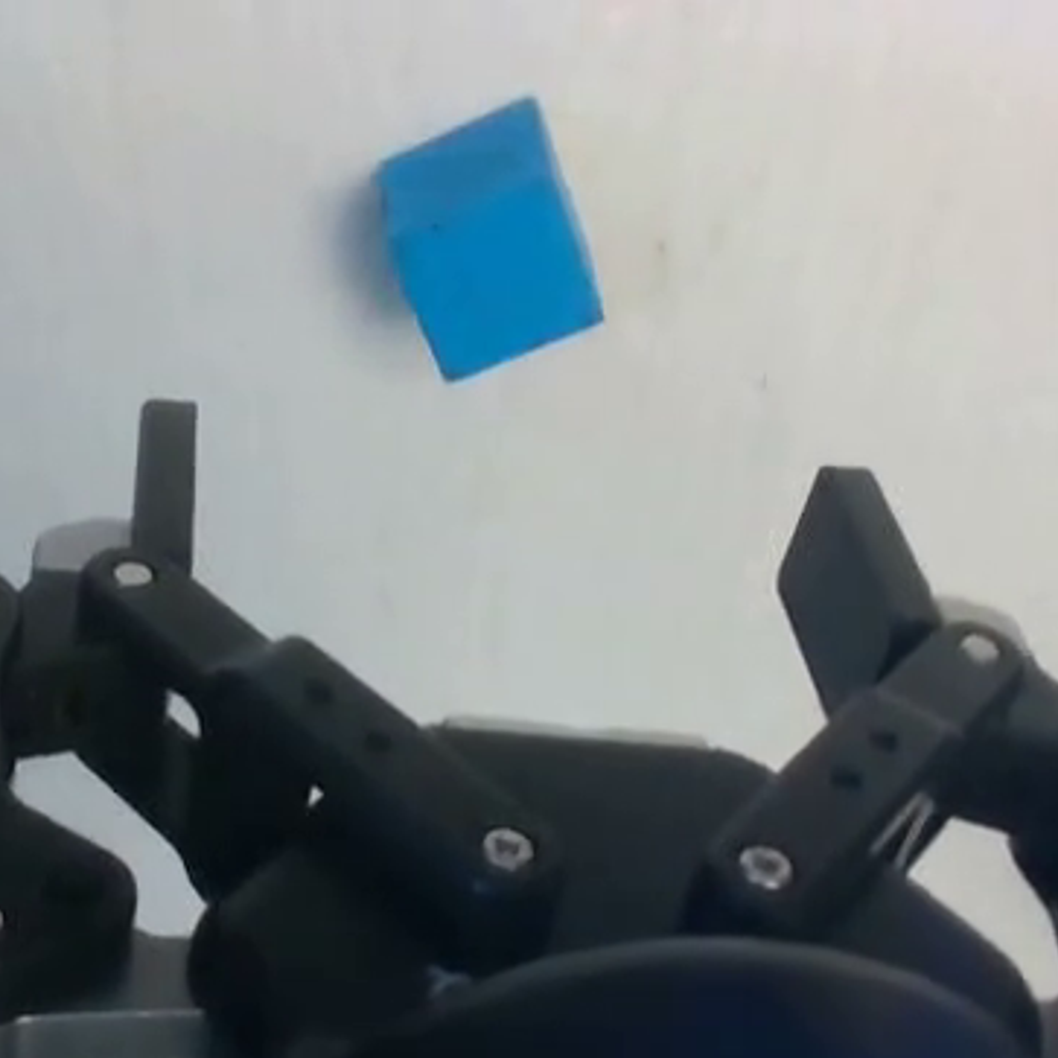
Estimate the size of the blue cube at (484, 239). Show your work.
True span ≈ 6.8 cm
Opposite edges: (448, 132), (522, 350)
Span in pixels = √((522 − 448)² + (350 − 132)²) = 230 px
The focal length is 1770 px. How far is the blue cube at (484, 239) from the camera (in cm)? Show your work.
Distance = focal length × true span / span in pixels = 1770 × 6.8 / 230 = 52.3 cm
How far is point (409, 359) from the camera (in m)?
0.57
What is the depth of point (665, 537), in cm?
61.4
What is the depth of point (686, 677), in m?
0.65
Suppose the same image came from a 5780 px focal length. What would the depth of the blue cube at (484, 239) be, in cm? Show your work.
Distance = focal length × true span / span in pixels = 5780 × 6.8 / 230 = 170.9 cm
